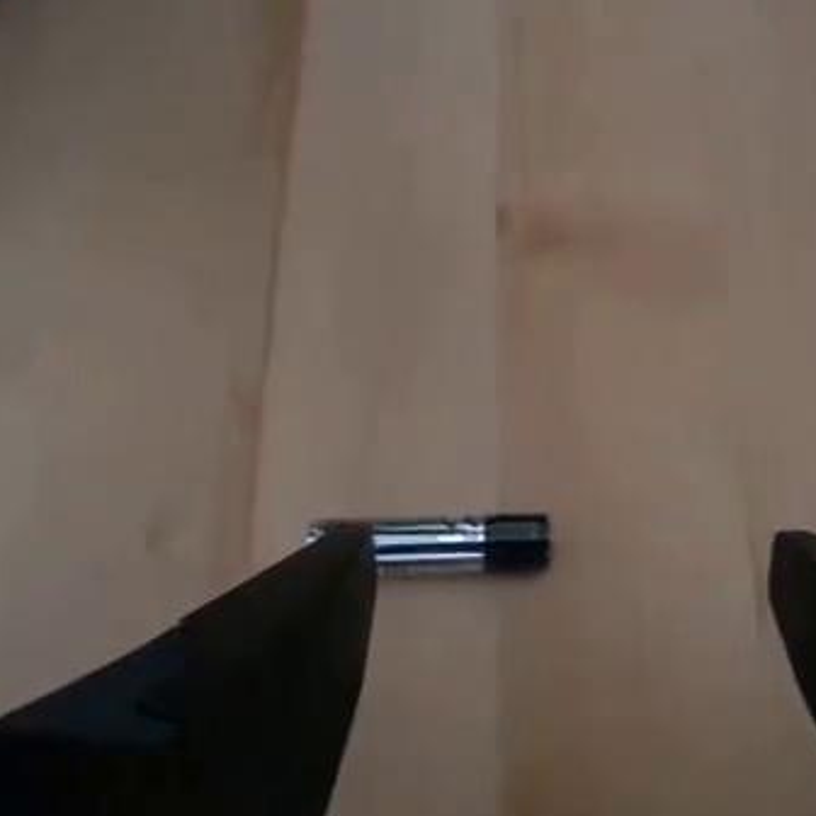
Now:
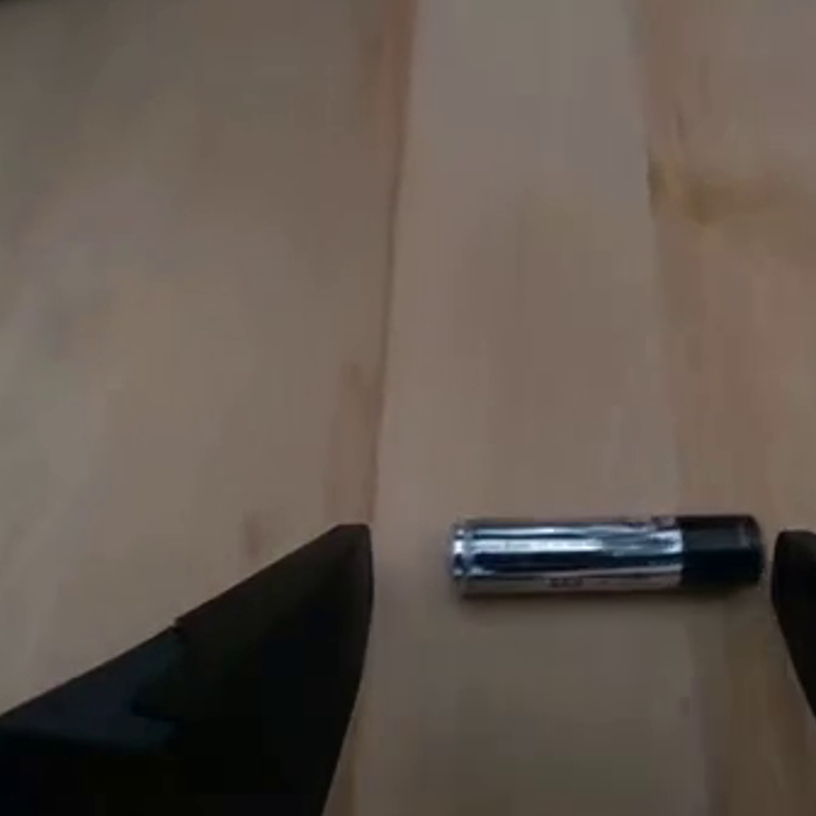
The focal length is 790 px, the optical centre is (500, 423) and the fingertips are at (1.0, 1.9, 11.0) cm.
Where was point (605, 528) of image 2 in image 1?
[427, 526]
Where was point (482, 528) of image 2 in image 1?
[331, 526]
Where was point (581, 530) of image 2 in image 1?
[408, 528]
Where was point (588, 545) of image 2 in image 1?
[413, 539]
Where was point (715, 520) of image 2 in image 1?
[515, 518]
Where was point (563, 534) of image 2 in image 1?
[394, 531]
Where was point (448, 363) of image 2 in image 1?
[317, 382]
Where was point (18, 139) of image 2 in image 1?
out of view
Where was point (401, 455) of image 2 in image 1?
[276, 463]
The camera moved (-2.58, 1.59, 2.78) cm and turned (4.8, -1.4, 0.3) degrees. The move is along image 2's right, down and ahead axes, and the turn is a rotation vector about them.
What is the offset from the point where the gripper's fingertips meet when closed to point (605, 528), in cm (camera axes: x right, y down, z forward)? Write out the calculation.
Same point in image 1: (427, 526)
Lens distortion: small
Corrected for the turn = (427, 526) rotated by (-4.8, 1.4, -0.3) degrees = (446, 594)
Shift in x = 446 − 605 = -159 px
Pixels from centre = 446 − 500 = -54 px
Depth = (focal length × move right − pixels from centre × move ahead) / shift = (790 × (-2.58) − (-54) × 2.78) / (-159) = (-2038.2 − (-150.12)) / (-159) = -1888.08 / (-159) = 11.9 cm
Right of the camera = (x − centre x) × depth / focal length = (605 − 500) × 11.9 / 790 = 1.6 cm
Down from the camera = (y − centre y) × depth / focal length = (528 − 423) × 11.9 / 790 = 1.6 cm
Offset = (right, down, depth) − fingertips = (1.6, 1.6, 11.9) − (1.0, 1.9, 11.0) = (0.6, -0.3, 0.9) cm
Between the fingers? maybe
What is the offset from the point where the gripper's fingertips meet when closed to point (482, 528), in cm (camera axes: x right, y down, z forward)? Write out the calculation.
Same point in image 1: (331, 526)
Lens distortion: small
Corrected for the turn = (331, 526) rotated by (-4.8, 1.4, -0.3) degrees = (350, 594)
Shift in x = 350 − 482 = -132 px
Pixels from centre = 350 − 500 = -150 px
Depth = (focal length × move right − pixels from centre × move ahead) / shift = (790 × (-2.58) − (-150) × 2.78) / (-132) = (-2038.2 − (-417)) / (-132) = -1621.2 / (-132) = 12.3 cm
Right of the camera = (x − centre x) × depth / focal length = (482 − 500) × 12.3 / 790 = -0.3 cm
Down from the camera = (y − centre y) × depth / focal length = (528 − 423) × 12.3 / 790 = 1.6 cm
Offset = (right, down, depth) − fingertips = (-0.3, 1.6, 12.3) − (1.0, 1.9, 11.0) = (-1.3, -0.3, 1.3) cm
Between the fingers? maybe
